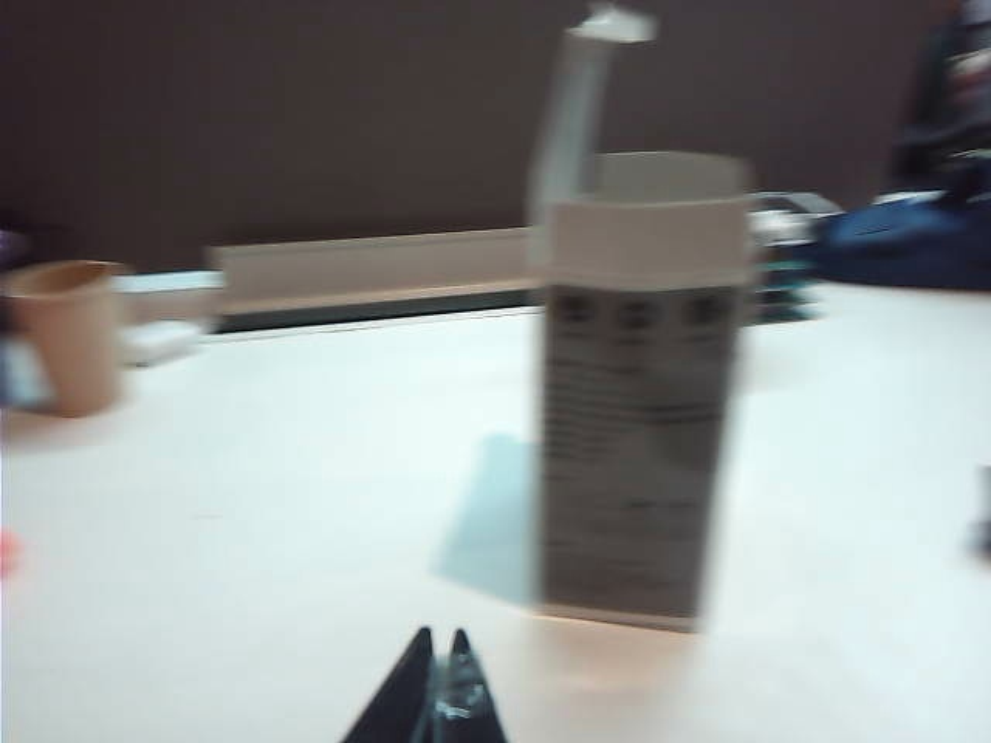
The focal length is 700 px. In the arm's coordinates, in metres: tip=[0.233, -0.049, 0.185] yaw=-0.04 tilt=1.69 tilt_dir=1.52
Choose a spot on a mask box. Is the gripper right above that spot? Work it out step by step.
Mask box: at (640, 401)
Spot straight below the gripper: below the image
Error right in the image: about 0.056 m
Error up in the image: about 0.169 m
Image right, in the arm's axes = (cos(yaw), sin(yaw)) = (cos(-0.04), sin(-0.04)) = (0.999, -0.040)
Image up, in the arm's axes = (-sin(yaw), cos(yaw)) = (0.040, 0.999)
Move = error right * image right + error up * image up = 0.056 * (0.999, -0.040) + 0.169 * (0.040, 0.999) = (0.063, 0.167) m
Target = tip + move = (0.233, -0.049) + (0.063, 0.167) = (0.296, 0.118) m
Length of the move = sqrt(0.063^2 + 0.167^2) = 0.178 m
Lined up (within 0.02 m)? 0.178 >= 0.02, so no
